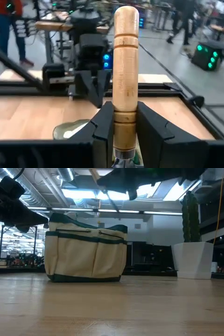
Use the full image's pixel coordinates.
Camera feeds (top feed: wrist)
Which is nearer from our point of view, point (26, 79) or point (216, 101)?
point (26, 79)

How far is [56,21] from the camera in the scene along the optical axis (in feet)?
5.205

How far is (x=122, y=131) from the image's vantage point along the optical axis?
94mm

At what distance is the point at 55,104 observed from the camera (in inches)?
19.02

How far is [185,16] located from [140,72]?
11.315 feet

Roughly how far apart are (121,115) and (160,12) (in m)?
6.438

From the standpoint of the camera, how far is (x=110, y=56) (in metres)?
0.333

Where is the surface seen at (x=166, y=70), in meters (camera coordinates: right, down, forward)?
(1.073, -0.262, 2.982)

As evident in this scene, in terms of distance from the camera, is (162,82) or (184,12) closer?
(162,82)

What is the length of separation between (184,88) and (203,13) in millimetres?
3098

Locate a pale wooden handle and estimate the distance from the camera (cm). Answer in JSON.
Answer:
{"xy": [126, 55], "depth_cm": 9.7}

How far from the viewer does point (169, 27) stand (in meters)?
5.715

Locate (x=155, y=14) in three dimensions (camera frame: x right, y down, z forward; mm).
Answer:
(1652, -2622, 5691)

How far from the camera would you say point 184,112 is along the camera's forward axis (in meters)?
0.516

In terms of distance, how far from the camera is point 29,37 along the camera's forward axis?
1632 millimetres

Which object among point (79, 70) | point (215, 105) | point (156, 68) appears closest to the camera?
point (79, 70)

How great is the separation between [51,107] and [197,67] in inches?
140.92

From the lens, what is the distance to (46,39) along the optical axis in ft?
5.293
